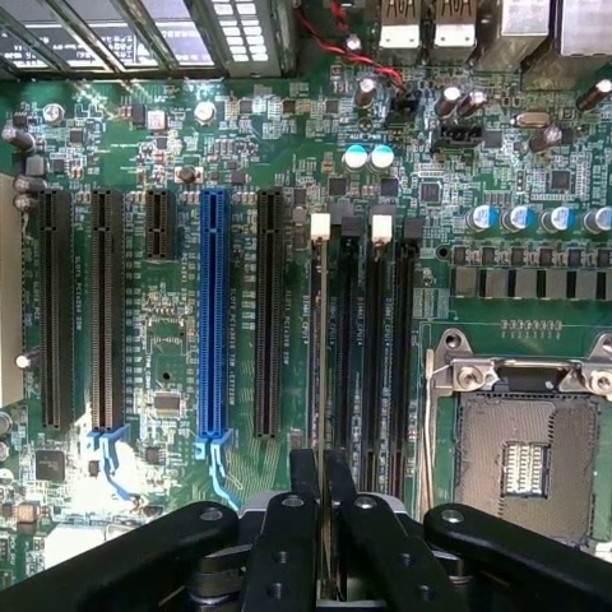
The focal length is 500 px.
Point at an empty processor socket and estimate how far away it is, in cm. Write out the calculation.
Location: (529, 446)
Opposite edges: (458, 462), (593, 470)
Span in pixels = sqrt((593 - 458)**2 + (470 - 462)**2) = 135 px
True span ~ 4.9 cm
Depth = focal length * true span / span in pixels = 500 * 4.9 / 135 = 18.1 cm
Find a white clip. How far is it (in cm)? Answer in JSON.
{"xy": [319, 228], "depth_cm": 16.8}
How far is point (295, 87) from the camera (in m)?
0.183
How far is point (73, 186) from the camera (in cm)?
19.1
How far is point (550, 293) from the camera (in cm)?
17.6
